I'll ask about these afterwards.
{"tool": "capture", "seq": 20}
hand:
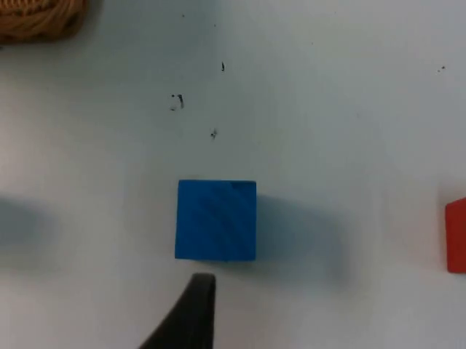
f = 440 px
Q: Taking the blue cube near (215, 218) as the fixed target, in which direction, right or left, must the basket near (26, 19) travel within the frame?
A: Right
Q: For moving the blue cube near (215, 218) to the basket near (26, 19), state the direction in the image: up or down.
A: Up
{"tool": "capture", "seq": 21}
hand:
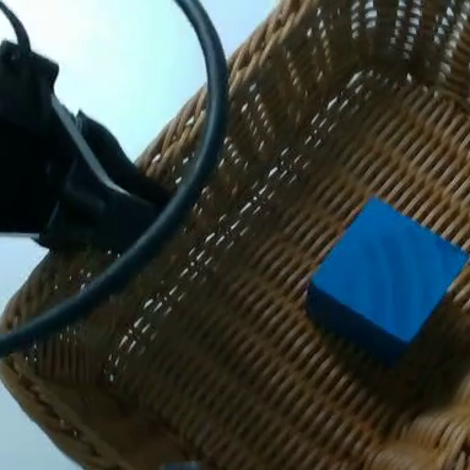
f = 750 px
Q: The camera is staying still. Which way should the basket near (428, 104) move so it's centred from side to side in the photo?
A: Left
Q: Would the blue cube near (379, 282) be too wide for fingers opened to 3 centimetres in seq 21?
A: Yes
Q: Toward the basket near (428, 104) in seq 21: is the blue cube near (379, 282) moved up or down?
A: Up
